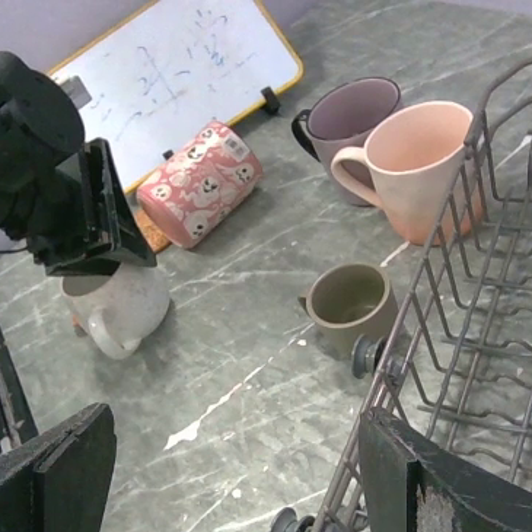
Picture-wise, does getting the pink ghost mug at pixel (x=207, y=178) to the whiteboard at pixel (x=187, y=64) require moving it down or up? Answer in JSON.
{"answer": "up"}

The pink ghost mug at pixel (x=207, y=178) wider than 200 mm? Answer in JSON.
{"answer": false}

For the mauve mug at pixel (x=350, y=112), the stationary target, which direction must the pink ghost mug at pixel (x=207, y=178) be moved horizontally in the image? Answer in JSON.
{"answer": "right"}

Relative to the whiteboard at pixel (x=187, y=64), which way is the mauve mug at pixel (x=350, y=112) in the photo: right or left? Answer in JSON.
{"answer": "right"}

